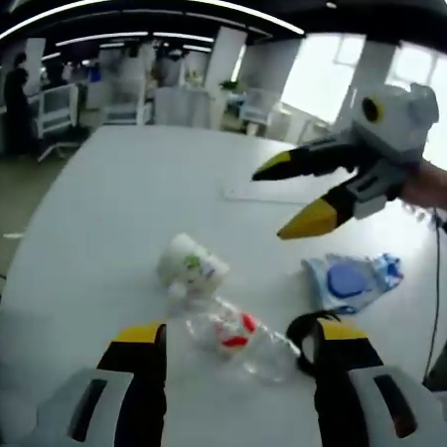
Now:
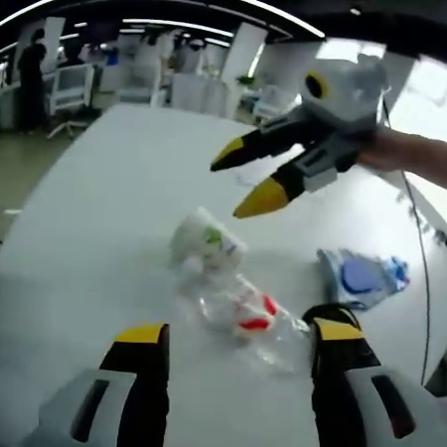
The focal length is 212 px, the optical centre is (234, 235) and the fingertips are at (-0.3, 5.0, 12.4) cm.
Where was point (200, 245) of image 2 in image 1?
[180, 272]
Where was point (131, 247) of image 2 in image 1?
[122, 275]
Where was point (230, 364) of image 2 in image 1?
[217, 378]
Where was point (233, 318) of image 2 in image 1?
[216, 337]
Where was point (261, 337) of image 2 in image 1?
[242, 353]
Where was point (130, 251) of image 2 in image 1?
[121, 279]
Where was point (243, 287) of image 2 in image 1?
[223, 308]
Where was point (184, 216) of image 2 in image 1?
[167, 241]
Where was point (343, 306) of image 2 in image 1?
[330, 312]
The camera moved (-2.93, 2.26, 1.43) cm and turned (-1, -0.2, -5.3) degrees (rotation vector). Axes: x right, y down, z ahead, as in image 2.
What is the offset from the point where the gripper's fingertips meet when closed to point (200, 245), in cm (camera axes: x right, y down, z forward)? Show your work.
In image 1: (180, 272)
Lens distortion: small
Corrected for the turn = (180, 272) rotated by (1, 0.2, 5.3) degrees = (178, 263)
Disparity in x = 178 - 200 = -22 px
Pixels from centre = 178 - 234 = -56 px
Depth = (focal length * move right - pixels from centre * move ahead) / disparity = (212 * (-2.93) - (-56) * 1.43) / (-22) = (-621.16 - (-80.08)) / (-22) = -541.08 / (-22) = 24.6 cm
Right of the camera = (x - centre x) * depth / focal length = (200 - 234) * 24.6 / 212 = -3.9 cm
Down from the camera = (y - centre y) * depth / focal length = (245 - 235) * 24.6 / 212 = 1.2 cm
Offset = (right, down, depth) - fingertips = (-3.9, 1.2, 24.6) - (-0.3, 5.0, 12.4) = (-3.6, -3.8, 12.2) cm
If I closed now, would that point be between the fingertips? no
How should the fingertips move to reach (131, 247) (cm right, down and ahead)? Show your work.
In image 1: (122, 275)
Lens distortion: too large to triangulate
Estimated depth: about 26.4 cm
Right of the camera: about -14.0 cm
Down from the camera: about 1.7 cm
Offset = (right, down, depth) - fingertips = (-14.0, 1.7, 26.4) - (-0.3, 5.0, 12.4) = (-13.7, -3.3, 14.0) cm
If I closed now, would that point be between the fingertips? no
